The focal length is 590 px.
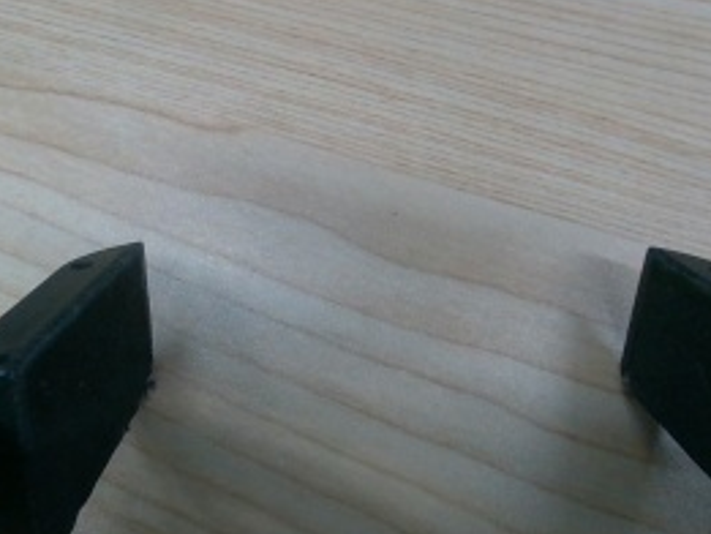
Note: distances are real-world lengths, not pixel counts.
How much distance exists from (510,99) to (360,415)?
7.6 cm

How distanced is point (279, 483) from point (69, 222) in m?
0.064

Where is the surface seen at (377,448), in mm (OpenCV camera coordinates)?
(3, 30, 98)

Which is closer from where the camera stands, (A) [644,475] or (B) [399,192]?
(A) [644,475]

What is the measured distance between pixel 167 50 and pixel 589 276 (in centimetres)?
10.3

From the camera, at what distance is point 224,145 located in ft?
0.401

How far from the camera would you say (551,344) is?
0.107 metres

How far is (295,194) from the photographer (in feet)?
0.386

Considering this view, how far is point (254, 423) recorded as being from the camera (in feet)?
0.324

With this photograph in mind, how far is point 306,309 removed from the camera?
10.8cm

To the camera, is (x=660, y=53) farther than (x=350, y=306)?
Yes

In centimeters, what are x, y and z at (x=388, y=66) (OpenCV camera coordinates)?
(0.7, -4.5, 13.3)

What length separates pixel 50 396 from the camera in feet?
0.205

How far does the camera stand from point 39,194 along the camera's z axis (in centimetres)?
11.5

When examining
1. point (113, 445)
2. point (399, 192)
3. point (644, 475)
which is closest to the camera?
point (113, 445)

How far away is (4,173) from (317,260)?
2.65 inches

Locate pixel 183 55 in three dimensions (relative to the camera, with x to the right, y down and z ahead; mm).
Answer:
(-39, -48, 133)

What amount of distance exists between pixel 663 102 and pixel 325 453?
0.104 m

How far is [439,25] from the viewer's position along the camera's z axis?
0.457 ft

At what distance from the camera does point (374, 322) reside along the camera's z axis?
10.7 centimetres

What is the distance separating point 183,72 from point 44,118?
31mm

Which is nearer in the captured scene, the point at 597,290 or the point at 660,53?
the point at 597,290

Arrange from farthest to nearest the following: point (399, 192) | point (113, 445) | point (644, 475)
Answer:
point (399, 192) → point (644, 475) → point (113, 445)
